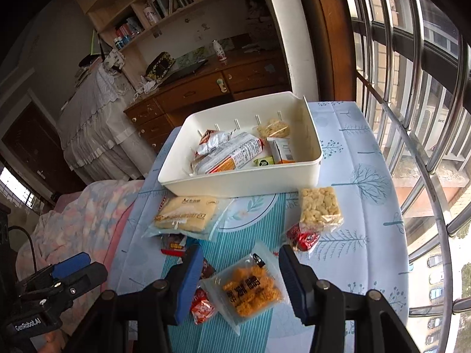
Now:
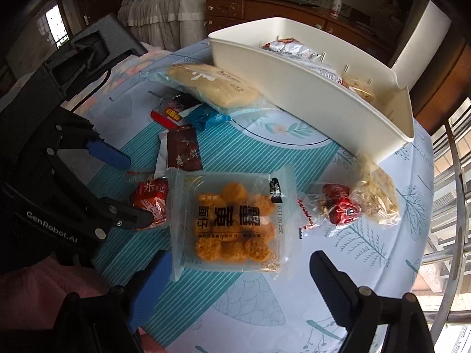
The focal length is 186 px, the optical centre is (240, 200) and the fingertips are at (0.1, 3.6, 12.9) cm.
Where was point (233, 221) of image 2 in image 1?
[246, 289]
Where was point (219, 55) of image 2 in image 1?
[174, 190]
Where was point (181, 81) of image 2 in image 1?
[168, 228]
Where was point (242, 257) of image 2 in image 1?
[263, 303]
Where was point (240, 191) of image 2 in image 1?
[241, 272]
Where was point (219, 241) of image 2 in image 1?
[247, 302]
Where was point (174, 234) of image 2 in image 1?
[223, 312]
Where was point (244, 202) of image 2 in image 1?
[246, 277]
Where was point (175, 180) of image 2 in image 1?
[205, 286]
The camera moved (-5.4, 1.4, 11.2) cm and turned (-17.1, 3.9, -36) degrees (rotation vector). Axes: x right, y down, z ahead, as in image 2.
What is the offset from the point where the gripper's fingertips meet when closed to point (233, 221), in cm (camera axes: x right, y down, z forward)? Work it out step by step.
Match in image 1: (246, 289)
Lens distortion: too large to triangulate
Depth ≈ 15.4 cm
Right of the camera = (x - centre x) · depth / focal length = (233 - 240) · 15.4 / 186 = -0.6 cm
Down from the camera = (y - centre y) · depth / focal length = (221 - 200) · 15.4 / 186 = 1.7 cm
Offset = (right, down, depth) - fingertips = (-0.6, 1.7, 15.4) - (0.1, 3.6, 12.9) = (-0.7, -1.9, 2.5) cm
Between the fingers? no
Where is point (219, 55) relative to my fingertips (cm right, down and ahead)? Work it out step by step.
Match in image 1: (174, 190)
Lens distortion: too large to triangulate
Depth ≈ 21.3 cm
Right of the camera ≈ -3.3 cm
Down from the camera ≈ -21.6 cm
Offset = (right, down, depth) - fingertips = (-3.3, -21.6, 21.3) - (0.1, 3.6, 12.9) = (-3.4, -25.2, 8.4) cm
Between the fingers? no
